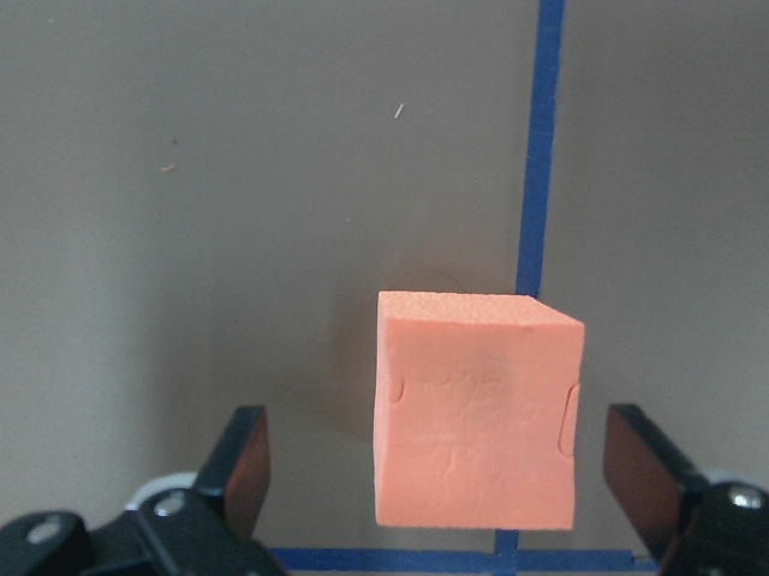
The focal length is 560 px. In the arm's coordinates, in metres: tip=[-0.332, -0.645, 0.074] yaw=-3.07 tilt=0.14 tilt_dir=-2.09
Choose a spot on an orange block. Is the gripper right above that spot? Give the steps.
Orange block: pixel (478, 369)
Spot straight below the gripper: (433, 420)
Gap right in the image ≈ 0.013 m
Gap up in the image ≈ 0.015 m
Image right, in the arm's axes = (cos(yaw), sin(yaw)) = (cos(-3.07), sin(-3.07)) = (-0.997, -0.072)
Image up, in the arm's axes = (-sin(yaw), cos(yaw)) = (0.072, -0.997)
Move = gap right × image right + gap up × image up = 0.013 × (-0.997, -0.072) + 0.015 × (0.072, -0.997) = (-0.012, -0.016) m
New position = tip + move = (-0.332, -0.645) + (-0.012, -0.016) = (-0.344, -0.661) m
Length of the move = √((-0.012)² + (-0.016)²) = 0.02000 m
Lined up (within 0.02 m)? 0.02000 ≥ 0.02, so no
